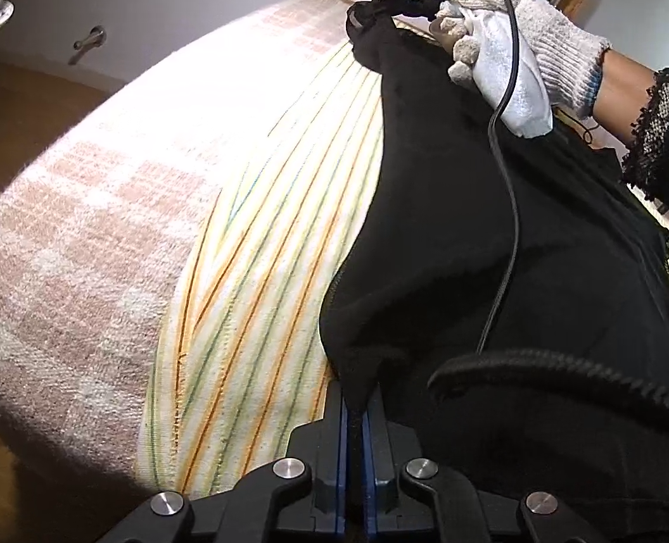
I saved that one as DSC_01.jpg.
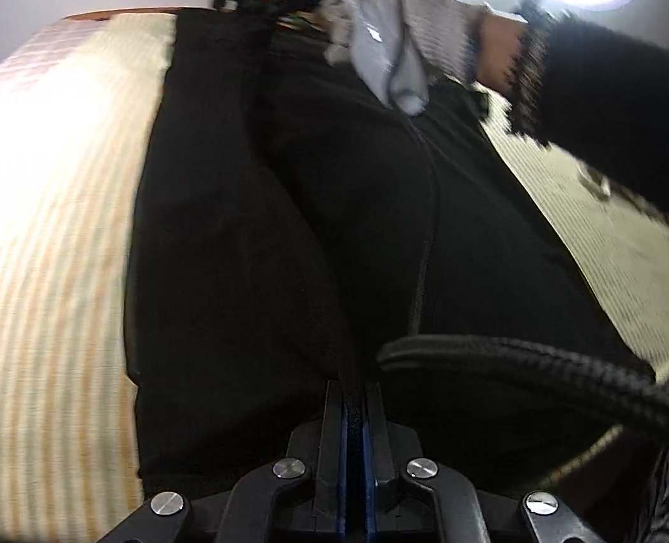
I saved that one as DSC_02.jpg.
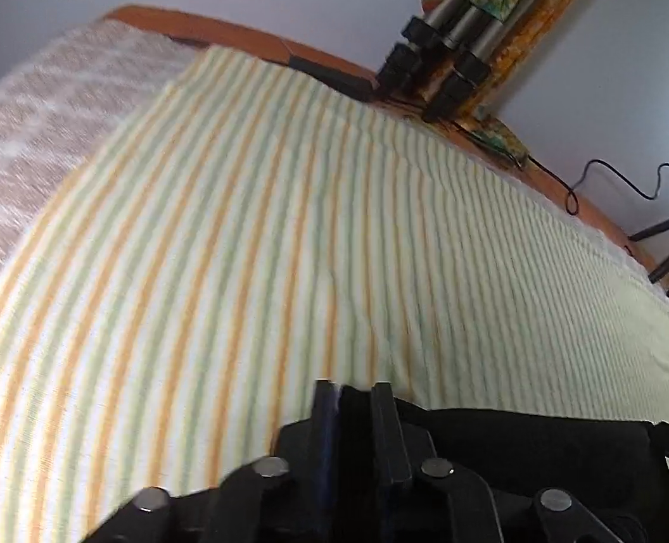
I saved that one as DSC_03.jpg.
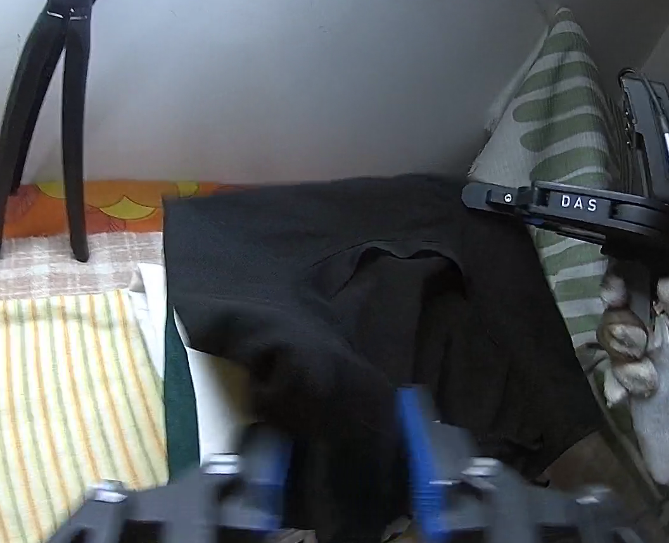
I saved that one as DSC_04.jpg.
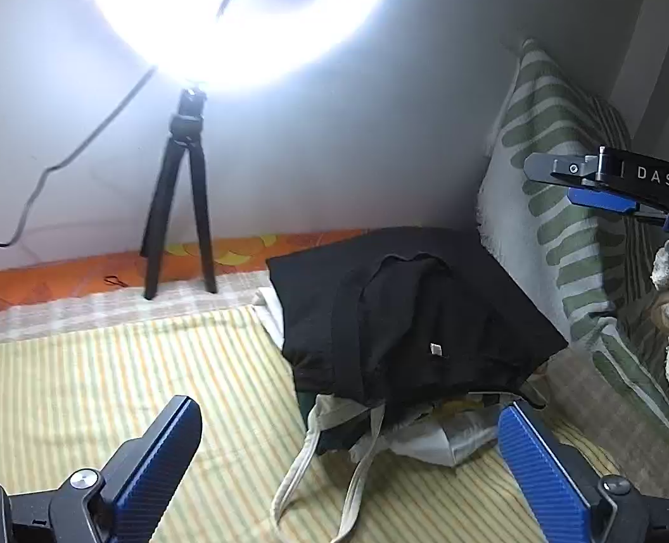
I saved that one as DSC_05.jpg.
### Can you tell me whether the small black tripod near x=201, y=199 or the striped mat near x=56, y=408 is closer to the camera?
striped mat

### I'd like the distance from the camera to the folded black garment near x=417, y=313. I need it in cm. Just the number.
30.8

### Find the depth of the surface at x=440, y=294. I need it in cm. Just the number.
33.6

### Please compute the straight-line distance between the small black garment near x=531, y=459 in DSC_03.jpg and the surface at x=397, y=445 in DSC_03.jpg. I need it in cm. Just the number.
9.8

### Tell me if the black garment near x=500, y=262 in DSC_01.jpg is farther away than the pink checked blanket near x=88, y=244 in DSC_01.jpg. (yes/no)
Yes.

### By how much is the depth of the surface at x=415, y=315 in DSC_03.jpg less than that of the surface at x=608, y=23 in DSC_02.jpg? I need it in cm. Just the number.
35.9

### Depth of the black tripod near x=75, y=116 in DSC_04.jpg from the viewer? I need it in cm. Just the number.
17.6

